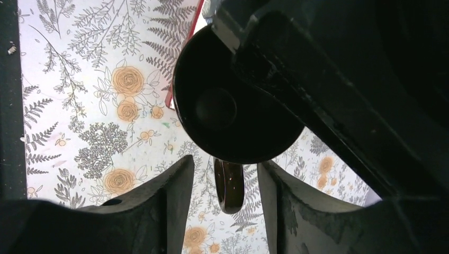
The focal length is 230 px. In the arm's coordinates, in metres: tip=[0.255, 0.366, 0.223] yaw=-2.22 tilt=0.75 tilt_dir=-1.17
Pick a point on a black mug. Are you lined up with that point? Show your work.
Black mug: at (233, 117)
Going straight down, the gripper lands at: (167, 110)
Gap right in the picture ~ -0.002 m
Gap up in the picture ~ 0.030 m (measured in the arm's xy plane; from this camera angle, the point appears below the landing spot)
Picture right, in the arm's axes = (cos(yaw), sin(yaw)) = (cos(-2.22), sin(-2.22)) = (-0.605, -0.797)
Picture up, in the arm's axes = (-sin(yaw), cos(yaw)) = (0.797, -0.605)
Move = gap right * picture right + gap up * picture up = -0.002 * (-0.605, -0.797) + 0.030 * (0.797, -0.605) = (0.025, -0.017) m
New position = tip + move = (0.255, 0.366) + (0.025, -0.017) = (0.280, 0.349) m
Distance to move = sqrt(0.025**2 + (-0.017)**2) = 0.030 m
Lined up (within 0.02 m)? 0.030 >= 0.02, so no
